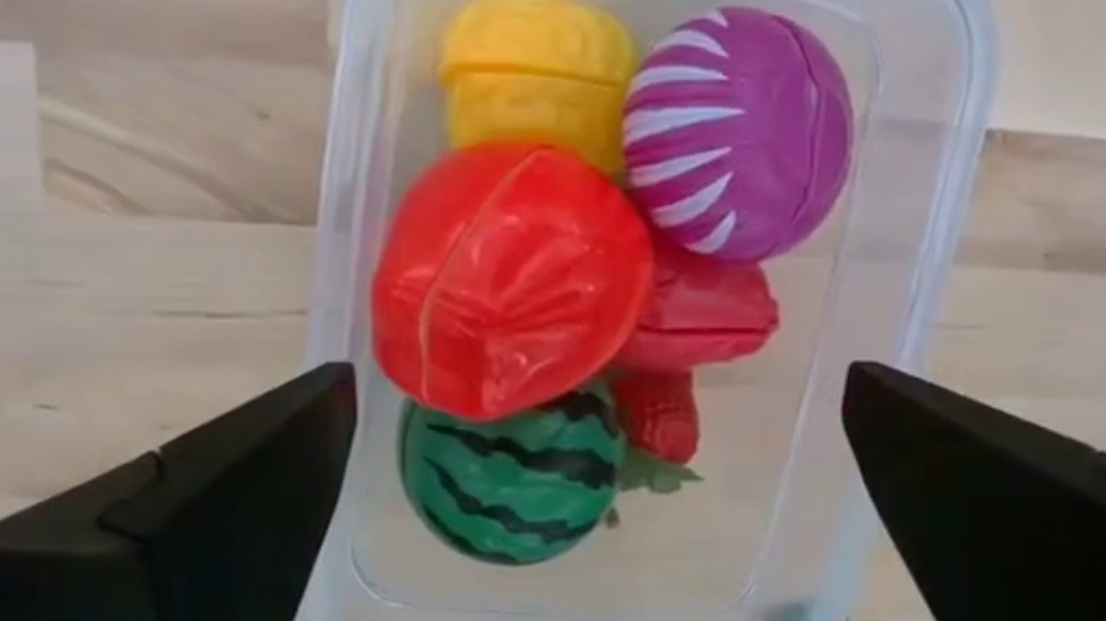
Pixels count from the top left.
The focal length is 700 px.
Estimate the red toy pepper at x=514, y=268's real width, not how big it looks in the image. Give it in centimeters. Roughly 5.2 centimeters
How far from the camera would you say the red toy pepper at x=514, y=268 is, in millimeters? Roughly 138 millimeters
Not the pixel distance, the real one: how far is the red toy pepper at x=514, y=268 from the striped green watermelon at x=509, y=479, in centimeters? Roughly 6.1 centimeters
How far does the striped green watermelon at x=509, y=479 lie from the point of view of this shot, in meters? Roughly 0.171 meters
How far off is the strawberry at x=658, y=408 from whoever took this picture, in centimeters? Roughly 19.6 centimeters
